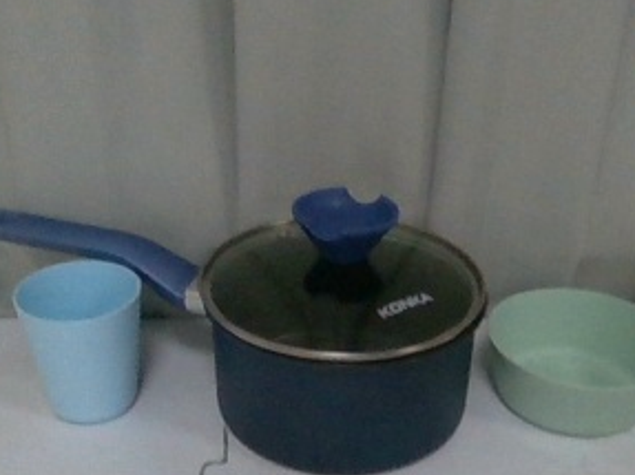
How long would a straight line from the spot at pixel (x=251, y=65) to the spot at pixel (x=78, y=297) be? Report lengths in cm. 18.0 cm.
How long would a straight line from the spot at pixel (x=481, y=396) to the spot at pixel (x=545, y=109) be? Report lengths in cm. 18.6 cm.
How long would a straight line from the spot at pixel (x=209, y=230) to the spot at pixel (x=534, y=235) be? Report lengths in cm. 22.1 cm.
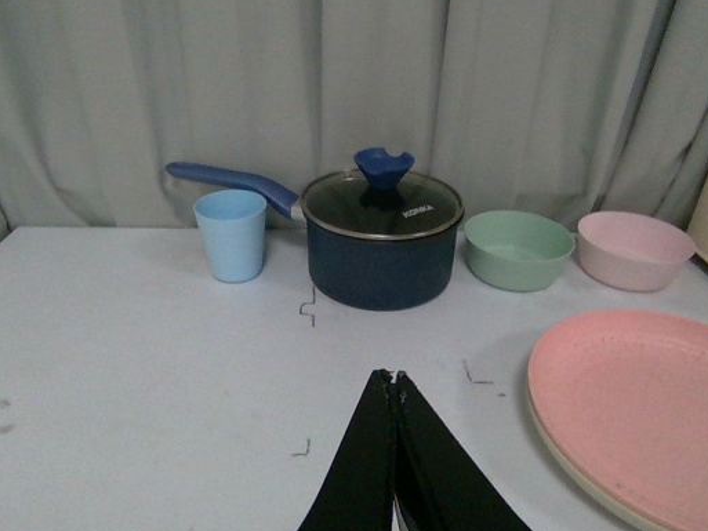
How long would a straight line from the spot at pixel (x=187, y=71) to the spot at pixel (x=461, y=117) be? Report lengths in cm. 29.9 cm.
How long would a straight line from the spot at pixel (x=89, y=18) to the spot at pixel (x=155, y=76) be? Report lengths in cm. 8.2 cm.
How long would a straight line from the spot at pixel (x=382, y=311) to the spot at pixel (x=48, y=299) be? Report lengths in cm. 35.2 cm.
